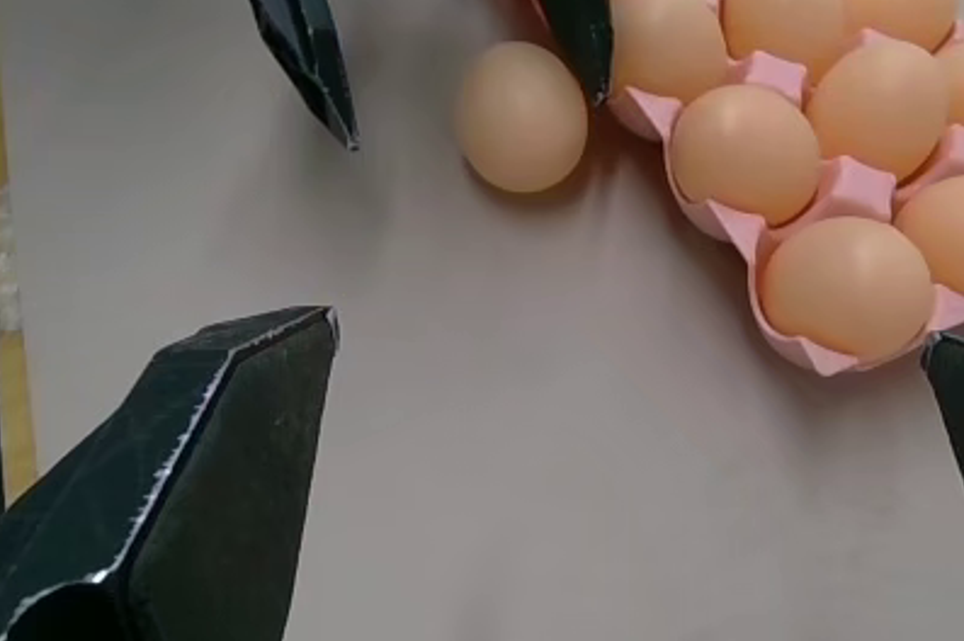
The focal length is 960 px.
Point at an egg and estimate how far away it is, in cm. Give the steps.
Position in the image: (744, 146)
Edge pixels: (673, 127), (820, 170)
Size in the image = √((820 − 673)² + (170 − 127)²) = 153 px
Physical size ≈ 4.2 cm
Distance = focal length × physical size / size in the image = 960 × 4.2 / 153 = 26.4 cm
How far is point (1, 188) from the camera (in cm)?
25.9
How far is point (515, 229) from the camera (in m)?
0.27
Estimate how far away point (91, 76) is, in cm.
29.1
